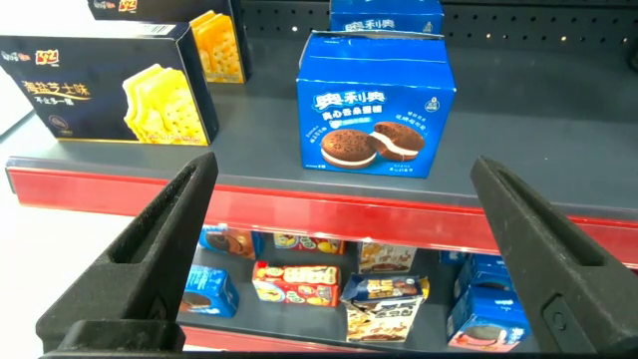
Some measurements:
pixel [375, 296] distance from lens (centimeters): 44.7
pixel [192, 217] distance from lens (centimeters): 10.5
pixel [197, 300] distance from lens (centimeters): 53.3
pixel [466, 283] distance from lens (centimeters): 52.5
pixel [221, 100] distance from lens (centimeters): 33.8
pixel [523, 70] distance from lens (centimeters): 35.1
